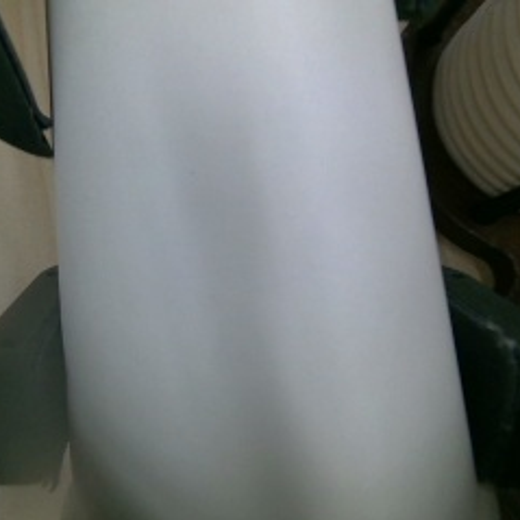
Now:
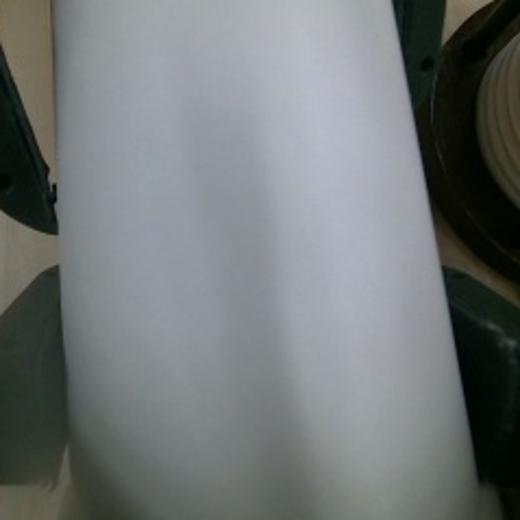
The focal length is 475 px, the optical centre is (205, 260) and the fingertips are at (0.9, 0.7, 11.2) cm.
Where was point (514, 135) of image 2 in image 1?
[466, 114]
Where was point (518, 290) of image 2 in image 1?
[477, 262]
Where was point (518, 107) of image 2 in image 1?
[469, 87]
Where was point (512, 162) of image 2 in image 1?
[465, 139]
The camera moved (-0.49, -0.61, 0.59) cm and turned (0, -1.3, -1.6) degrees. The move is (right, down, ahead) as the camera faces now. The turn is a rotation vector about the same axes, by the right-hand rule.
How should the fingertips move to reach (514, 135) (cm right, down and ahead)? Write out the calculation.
In image 1: (466, 114)
Lens distortion: small
With the camera's turn undone = (466, 114) rotated by (0, 1.3, 1.6) degrees = (484, 120)
Disparity in x = 484 - 514 = -30 px
Pixels from centre = 484 - 205 = 279 px
Depth = (focal length * move right - pixels from centre * move ahead) / disparity = (475 * (-0.49) - 279 * 0.59) / (-30) = (-232.75 - 164.61) / (-30) = -397.36 / (-30) = 13.2 cm
Right of the camera = (x - centre x) * depth / focal length = (514 - 205) * 13.2 / 475 = 8.6 cm
Down from the camera = (y - centre y) * depth / focal length = (135 - 260) * 13.2 / 475 = -3.5 cm
From the fingertips = (right, down, depth) - fingertips = (8.6, -3.5, 13.2) - (0.9, 0.7, 11.2) = (7.7, -4.2, 2.0) cm
Is that point where the fingertips would close? no
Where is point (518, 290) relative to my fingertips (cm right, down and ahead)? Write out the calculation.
In image 1: (477, 262)
Lens distortion: small
With the camera's turn undone = (477, 262) rotated by (0, 1.3, 1.6) degrees = (491, 270)
Disparity in x = 491 - 518 = -27 px
Pixels from centre = 491 - 205 = 286 px
Depth = (focal length * move right - pixels from centre * move ahead) / disparity = (475 * (-0.49) - 286 * 0.59) / (-27) = (-232.75 - 168.74) / (-27) = -401.49 / (-27) = 14.9 cm
Right of the camera = (x - centre x) * depth / focal length = (518 - 205) * 14.9 / 475 = 9.8 cm
Down from the camera = (y - centre y) * depth / focal length = (290 - 260) * 14.9 / 475 = 0.9 cm
From the fingertips = (right, down, depth) - fingertips = (9.8, 0.9, 14.9) - (0.9, 0.7, 11.2) = (8.9, 0.2, 3.7) cm
Is that point where the fingertips would close? no
